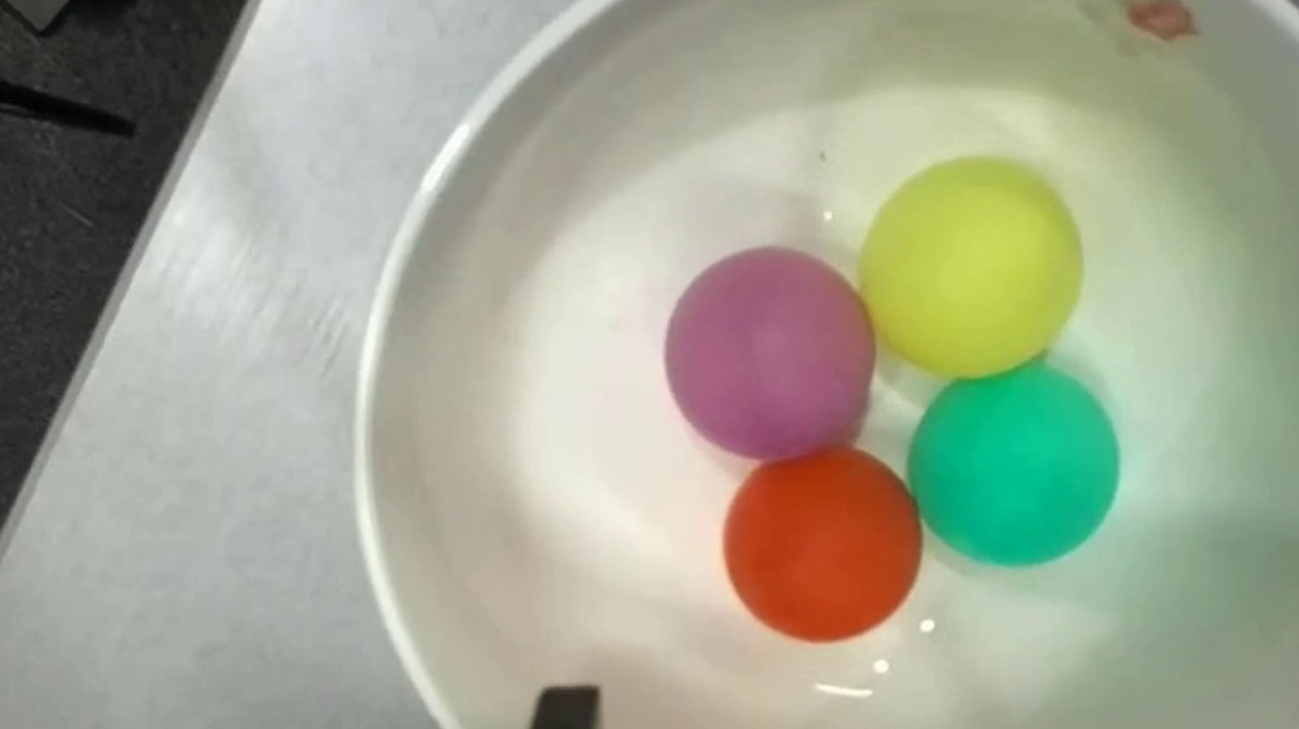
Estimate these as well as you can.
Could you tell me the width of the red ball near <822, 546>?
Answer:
For the red ball near <822, 546>, the width is 4.2 centimetres.
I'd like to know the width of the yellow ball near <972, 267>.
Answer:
The width across the yellow ball near <972, 267> works out to 4.2 centimetres.
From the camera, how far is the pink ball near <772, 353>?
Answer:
From where the picture was taken, the pink ball near <772, 353> is about 25.7 centimetres away.
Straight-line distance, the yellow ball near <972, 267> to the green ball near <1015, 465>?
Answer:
Straight-line distance, the yellow ball near <972, 267> to the green ball near <1015, 465>: 4.3 centimetres.
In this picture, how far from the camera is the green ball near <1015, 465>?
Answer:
As far as I can tell, the green ball near <1015, 465> is 26.2 centimetres from the camera.
